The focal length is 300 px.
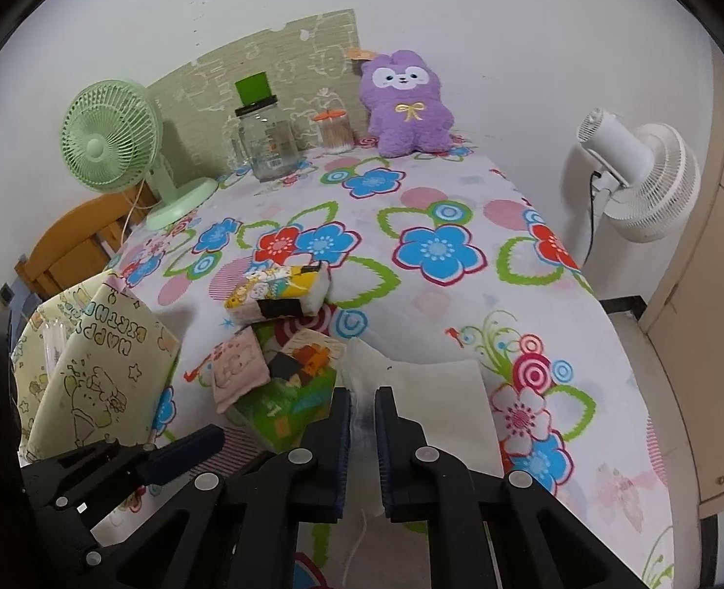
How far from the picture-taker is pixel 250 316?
0.215 metres

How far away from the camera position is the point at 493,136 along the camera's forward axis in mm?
531

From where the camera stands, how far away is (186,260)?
0.342 m

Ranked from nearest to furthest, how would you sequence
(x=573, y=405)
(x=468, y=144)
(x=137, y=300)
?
(x=573, y=405), (x=137, y=300), (x=468, y=144)

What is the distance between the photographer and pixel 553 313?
187 millimetres

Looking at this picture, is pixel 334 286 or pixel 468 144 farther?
pixel 468 144

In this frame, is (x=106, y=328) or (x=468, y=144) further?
(x=468, y=144)

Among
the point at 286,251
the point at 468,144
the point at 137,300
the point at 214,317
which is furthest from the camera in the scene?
the point at 468,144

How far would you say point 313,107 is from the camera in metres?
0.503

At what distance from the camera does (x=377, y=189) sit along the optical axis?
1.181ft

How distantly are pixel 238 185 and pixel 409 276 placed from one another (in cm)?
41.6

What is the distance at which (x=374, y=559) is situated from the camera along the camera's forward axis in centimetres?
10.5

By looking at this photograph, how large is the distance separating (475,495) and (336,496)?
0.119 feet

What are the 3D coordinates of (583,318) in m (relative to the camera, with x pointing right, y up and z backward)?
(0.164, -0.014, -0.178)

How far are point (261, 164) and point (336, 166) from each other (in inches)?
4.88

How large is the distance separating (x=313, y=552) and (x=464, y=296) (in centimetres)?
19.4

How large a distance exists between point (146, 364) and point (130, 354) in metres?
0.019

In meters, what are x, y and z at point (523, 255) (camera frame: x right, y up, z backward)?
(0.139, 0.036, -0.233)

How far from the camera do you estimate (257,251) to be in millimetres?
307

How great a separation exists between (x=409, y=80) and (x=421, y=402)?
46.7cm

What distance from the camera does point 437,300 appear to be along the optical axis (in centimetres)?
21.6

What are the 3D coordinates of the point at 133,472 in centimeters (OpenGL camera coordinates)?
(-11.4, -8.4, -9.6)

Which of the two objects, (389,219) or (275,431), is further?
(389,219)
